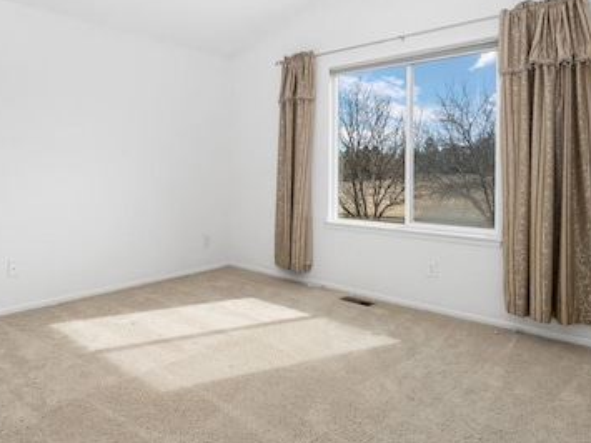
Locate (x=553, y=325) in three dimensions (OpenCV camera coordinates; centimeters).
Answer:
(171, 67, 320)

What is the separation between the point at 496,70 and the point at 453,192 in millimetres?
991

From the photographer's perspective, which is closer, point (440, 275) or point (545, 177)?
point (545, 177)

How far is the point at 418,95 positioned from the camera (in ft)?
12.5

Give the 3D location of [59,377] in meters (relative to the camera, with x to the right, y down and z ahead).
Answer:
(-1.28, 0.82, 2.44)

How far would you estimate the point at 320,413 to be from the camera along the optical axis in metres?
2.20

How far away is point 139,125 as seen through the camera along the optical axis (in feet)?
13.7

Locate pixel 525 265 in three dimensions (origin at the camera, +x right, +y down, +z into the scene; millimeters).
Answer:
(1530, 271, 3164)

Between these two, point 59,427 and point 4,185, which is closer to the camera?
point 59,427

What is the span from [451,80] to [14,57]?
350cm

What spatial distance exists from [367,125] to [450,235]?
4.24 ft

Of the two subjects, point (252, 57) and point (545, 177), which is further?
point (252, 57)

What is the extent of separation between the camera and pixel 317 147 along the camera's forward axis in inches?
172

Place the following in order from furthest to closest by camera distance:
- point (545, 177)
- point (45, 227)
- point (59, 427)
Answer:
point (45, 227)
point (545, 177)
point (59, 427)

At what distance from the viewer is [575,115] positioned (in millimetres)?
2903

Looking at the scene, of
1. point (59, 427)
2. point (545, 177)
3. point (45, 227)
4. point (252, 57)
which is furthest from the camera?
point (252, 57)

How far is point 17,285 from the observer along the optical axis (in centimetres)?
344

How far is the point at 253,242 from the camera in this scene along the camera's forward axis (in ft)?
16.3

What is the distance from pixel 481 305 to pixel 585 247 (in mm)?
824

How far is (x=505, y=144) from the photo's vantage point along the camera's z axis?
3.21 m

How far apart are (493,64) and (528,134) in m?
0.71

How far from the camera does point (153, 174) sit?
4.35 meters

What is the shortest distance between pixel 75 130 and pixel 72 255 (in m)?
1.07
